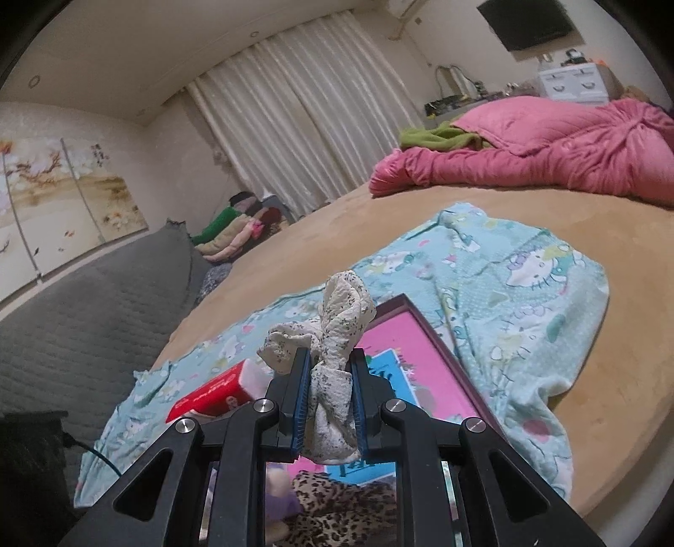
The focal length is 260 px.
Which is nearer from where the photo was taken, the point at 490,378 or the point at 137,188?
the point at 490,378

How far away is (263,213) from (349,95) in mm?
1725

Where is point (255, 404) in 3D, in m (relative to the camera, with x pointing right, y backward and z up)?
(-0.026, -0.079, -0.039)

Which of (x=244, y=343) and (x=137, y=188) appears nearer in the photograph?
(x=244, y=343)

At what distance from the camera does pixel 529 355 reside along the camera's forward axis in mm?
184

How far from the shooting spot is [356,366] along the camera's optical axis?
10.4 centimetres

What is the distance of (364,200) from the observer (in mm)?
1283

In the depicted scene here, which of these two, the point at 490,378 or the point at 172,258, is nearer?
the point at 490,378

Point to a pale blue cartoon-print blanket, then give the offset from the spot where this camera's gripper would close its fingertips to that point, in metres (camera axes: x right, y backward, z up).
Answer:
(526, 286), offset (0.253, -0.143, 0.038)

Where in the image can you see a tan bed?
(632, 336)

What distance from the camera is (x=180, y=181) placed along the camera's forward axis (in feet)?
8.143

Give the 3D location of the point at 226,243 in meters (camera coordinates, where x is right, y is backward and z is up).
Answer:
(-0.836, -1.924, 0.351)

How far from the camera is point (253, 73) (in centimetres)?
212.0

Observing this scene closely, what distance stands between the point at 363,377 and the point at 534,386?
17.7 centimetres

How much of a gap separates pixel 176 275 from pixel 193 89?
2412 mm

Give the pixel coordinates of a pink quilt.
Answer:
(568, 142)

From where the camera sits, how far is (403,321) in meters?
0.365

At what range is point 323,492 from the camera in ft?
0.560

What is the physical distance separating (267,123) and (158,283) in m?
2.143

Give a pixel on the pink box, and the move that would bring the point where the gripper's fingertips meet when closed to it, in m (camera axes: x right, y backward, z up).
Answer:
(404, 336), offset (0.096, -0.210, -0.029)

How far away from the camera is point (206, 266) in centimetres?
182.4
